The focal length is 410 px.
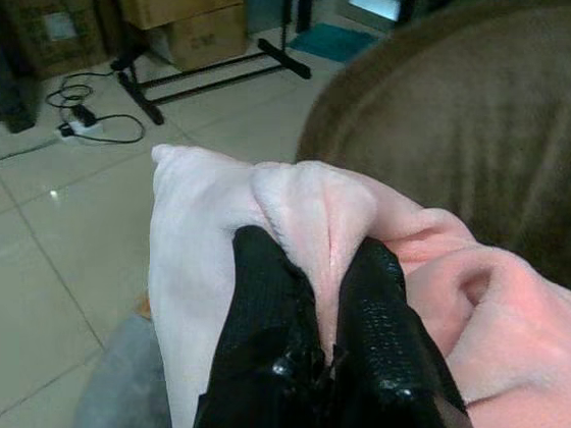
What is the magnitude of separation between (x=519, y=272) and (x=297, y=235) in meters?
0.051

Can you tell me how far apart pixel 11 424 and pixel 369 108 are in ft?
2.791

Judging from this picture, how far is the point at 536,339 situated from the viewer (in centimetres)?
7.8

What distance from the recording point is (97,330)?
88.7cm

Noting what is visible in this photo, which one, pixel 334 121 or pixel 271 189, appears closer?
pixel 271 189

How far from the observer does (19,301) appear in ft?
3.026

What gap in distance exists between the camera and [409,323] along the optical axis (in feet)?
0.203

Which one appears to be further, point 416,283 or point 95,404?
point 95,404

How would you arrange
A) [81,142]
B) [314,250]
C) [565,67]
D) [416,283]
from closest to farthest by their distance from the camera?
[314,250] → [416,283] → [565,67] → [81,142]

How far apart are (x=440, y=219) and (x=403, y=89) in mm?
376

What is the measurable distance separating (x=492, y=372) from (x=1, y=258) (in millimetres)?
1186

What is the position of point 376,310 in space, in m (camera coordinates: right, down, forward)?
(0.014, 0.015, 0.063)

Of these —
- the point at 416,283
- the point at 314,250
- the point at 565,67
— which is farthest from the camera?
the point at 565,67

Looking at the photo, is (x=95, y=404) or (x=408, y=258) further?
(x=95, y=404)

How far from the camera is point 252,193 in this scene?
0.095 m

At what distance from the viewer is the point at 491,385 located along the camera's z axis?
76 mm

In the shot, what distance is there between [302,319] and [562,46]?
509 mm

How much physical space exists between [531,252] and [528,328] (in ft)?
1.655

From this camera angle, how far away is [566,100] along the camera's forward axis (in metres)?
0.439

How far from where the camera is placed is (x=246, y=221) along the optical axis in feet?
0.301

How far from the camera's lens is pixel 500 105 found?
17.85 inches

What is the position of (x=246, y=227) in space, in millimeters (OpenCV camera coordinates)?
(-8, 3, 86)

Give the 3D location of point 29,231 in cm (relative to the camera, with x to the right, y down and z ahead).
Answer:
(-67.1, 4.7, 105.8)
